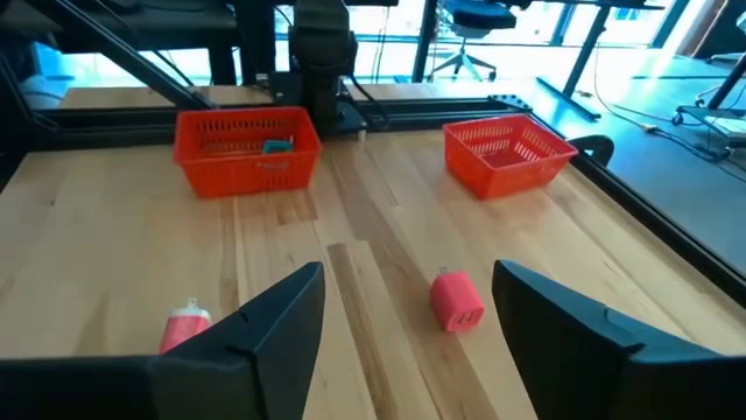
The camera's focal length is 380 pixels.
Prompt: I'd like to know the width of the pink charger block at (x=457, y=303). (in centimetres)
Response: About 4.1 cm

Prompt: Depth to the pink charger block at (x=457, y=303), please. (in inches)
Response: About 12.5 in

